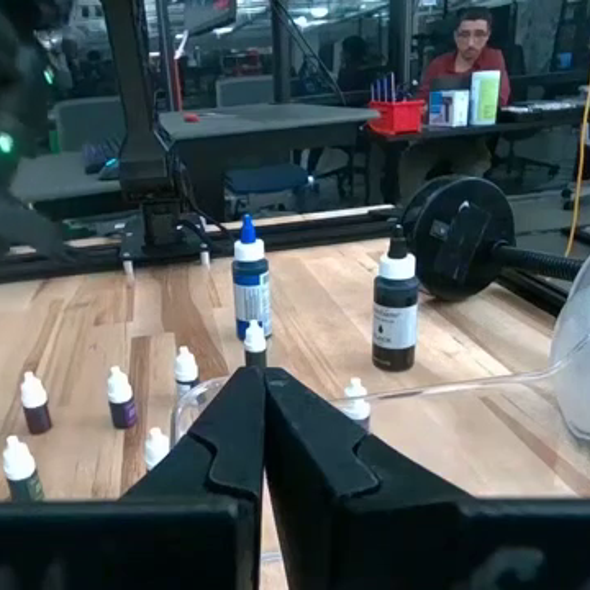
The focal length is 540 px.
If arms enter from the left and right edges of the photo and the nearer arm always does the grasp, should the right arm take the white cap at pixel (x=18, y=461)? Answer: No.
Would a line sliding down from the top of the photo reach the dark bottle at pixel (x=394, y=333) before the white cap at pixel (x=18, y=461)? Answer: Yes.
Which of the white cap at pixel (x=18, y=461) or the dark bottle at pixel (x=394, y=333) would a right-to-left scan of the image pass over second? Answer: The white cap.
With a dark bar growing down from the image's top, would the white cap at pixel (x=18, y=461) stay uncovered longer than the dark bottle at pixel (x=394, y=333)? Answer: Yes.
